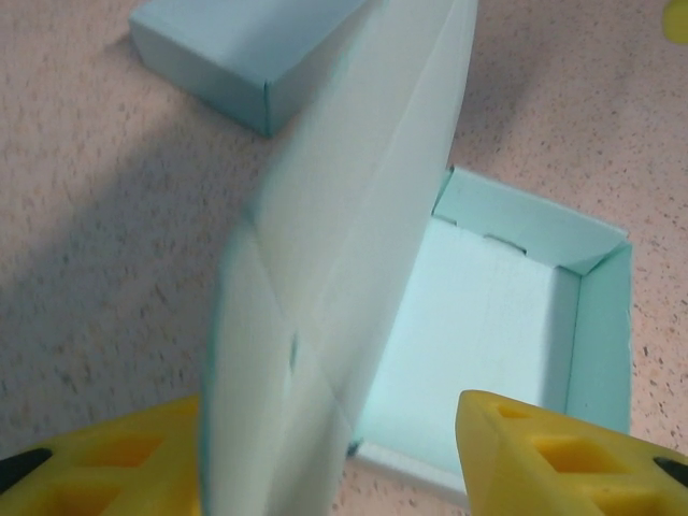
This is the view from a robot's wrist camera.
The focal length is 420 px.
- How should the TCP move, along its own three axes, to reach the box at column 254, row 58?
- Left: 5.8 cm / up: 6.6 cm / forward: 20.3 cm
